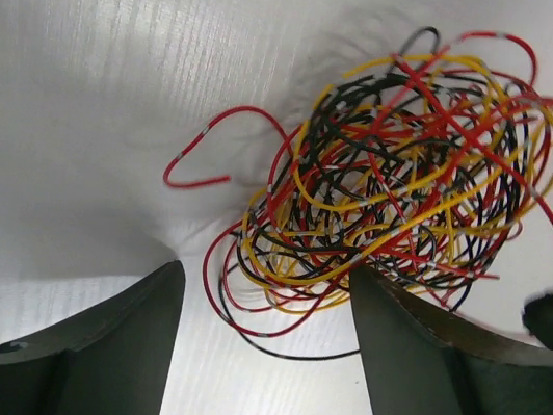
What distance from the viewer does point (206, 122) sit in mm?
132

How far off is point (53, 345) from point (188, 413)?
13.5 cm

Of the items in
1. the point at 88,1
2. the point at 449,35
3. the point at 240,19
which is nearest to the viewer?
the point at 88,1

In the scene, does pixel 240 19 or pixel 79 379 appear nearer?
pixel 79 379

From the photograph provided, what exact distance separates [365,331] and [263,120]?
0.077 metres

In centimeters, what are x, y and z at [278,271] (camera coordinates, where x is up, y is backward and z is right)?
(-2.6, -16.3, 0.1)

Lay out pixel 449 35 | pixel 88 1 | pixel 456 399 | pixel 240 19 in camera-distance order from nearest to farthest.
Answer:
pixel 456 399
pixel 88 1
pixel 240 19
pixel 449 35

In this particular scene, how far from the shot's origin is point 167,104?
0.124m

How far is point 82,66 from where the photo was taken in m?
0.109

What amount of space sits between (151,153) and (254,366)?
12.0cm

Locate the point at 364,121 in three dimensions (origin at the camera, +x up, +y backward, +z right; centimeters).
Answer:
(3.2, -15.1, 3.2)

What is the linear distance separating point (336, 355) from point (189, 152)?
0.151 m

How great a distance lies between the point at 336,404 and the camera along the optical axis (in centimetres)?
25.1

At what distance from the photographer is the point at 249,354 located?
190 mm

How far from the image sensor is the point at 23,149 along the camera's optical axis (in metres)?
0.109

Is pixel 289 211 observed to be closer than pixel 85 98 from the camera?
No

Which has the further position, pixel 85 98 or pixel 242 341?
pixel 242 341

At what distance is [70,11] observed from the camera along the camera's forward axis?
0.103 metres

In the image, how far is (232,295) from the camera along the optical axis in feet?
0.557

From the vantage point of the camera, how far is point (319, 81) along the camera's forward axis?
0.483 ft

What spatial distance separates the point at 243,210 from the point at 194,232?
0.066ft

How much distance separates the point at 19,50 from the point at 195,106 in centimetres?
4.8

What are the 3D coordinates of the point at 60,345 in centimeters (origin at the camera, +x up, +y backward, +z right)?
(-2.5, -7.3, -4.0)
